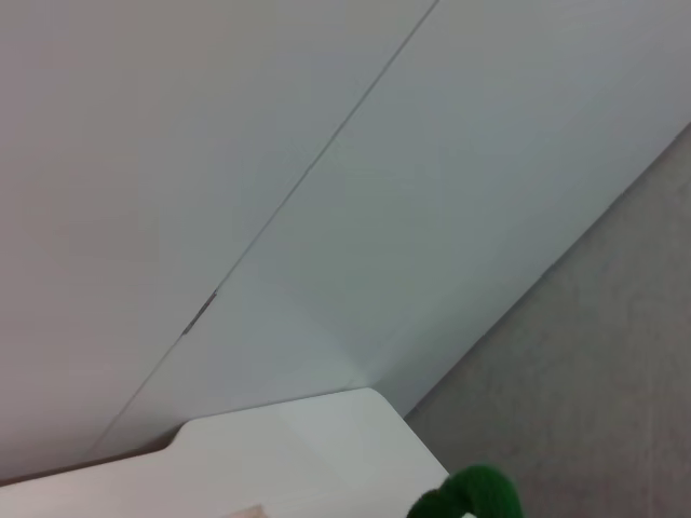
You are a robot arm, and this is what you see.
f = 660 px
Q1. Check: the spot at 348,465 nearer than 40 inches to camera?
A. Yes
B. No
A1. A.

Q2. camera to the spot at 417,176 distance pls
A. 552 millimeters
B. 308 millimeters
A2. A.

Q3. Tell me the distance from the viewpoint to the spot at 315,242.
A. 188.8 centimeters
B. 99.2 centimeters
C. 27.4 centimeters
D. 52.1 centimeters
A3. D.

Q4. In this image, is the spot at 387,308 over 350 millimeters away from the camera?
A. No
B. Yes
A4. B.

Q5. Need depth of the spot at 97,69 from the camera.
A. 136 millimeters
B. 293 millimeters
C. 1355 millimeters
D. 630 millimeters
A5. B.

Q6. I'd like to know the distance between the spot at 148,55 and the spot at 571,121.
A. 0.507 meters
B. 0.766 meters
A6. A.

